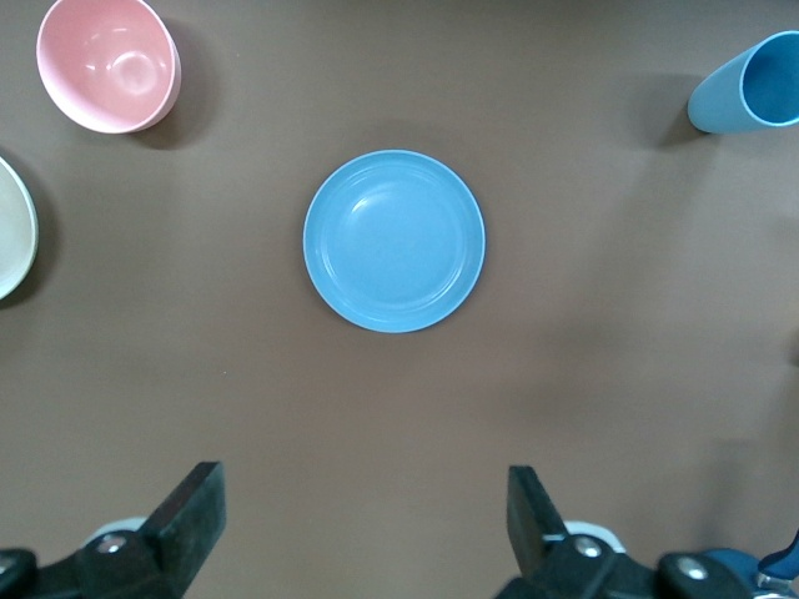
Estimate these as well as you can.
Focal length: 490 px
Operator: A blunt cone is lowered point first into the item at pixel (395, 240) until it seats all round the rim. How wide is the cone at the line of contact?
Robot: About 0.186 m.
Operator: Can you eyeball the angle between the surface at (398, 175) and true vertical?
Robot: About 78°.
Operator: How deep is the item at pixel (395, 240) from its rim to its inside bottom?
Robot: About 0.013 m.
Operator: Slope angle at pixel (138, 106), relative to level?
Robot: About 13°.
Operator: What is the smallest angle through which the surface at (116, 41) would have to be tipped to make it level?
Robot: About 15°.
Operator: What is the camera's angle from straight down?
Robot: About 9°.
